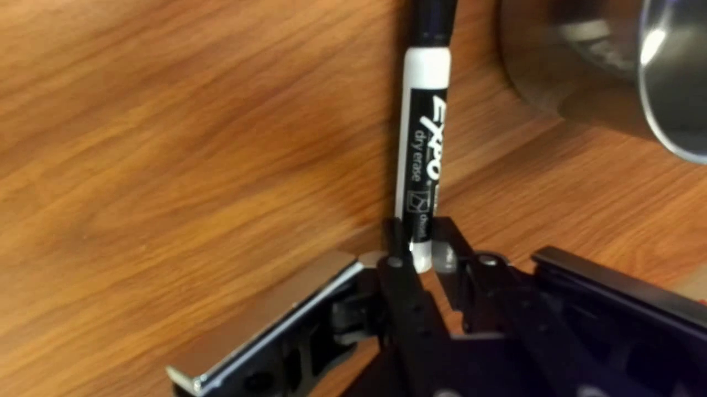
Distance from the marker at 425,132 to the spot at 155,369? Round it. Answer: roughly 0.15 m
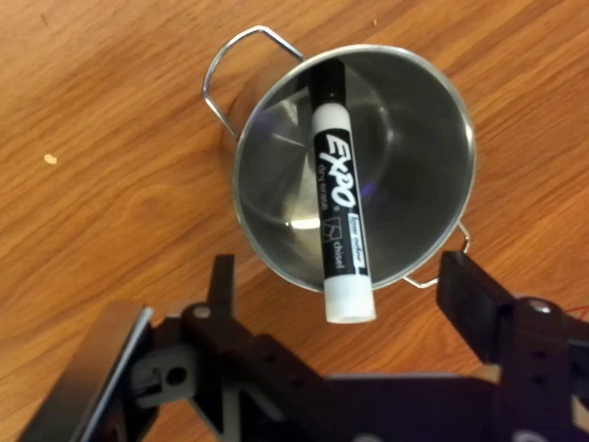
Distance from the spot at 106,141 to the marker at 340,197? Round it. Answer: roughly 0.11 m
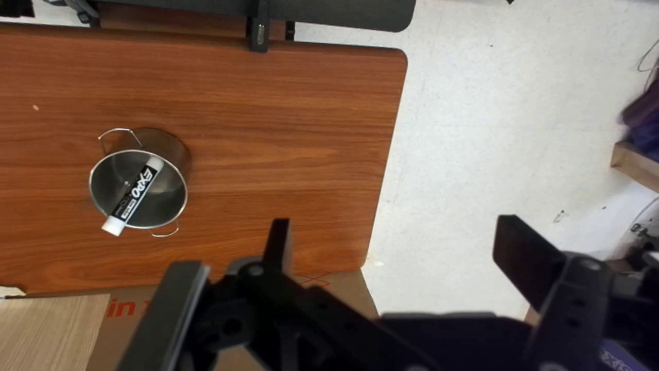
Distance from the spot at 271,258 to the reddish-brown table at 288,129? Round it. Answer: roughly 0.34 m
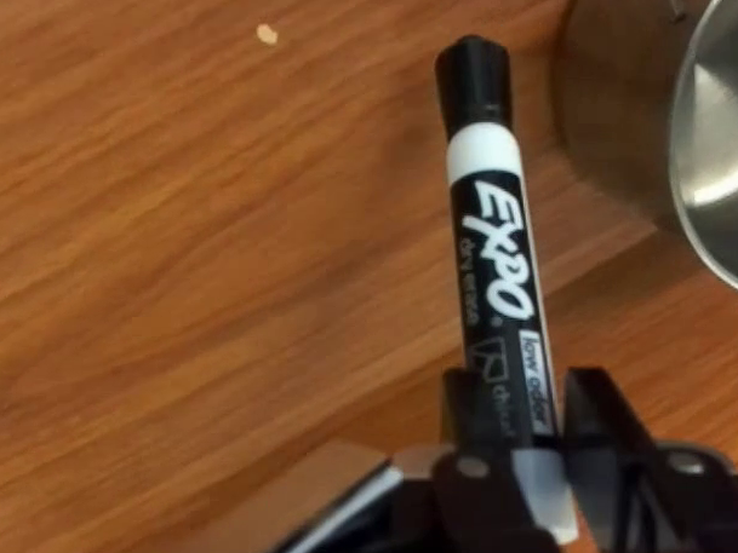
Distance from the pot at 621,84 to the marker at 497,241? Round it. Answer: roughly 0.06 m
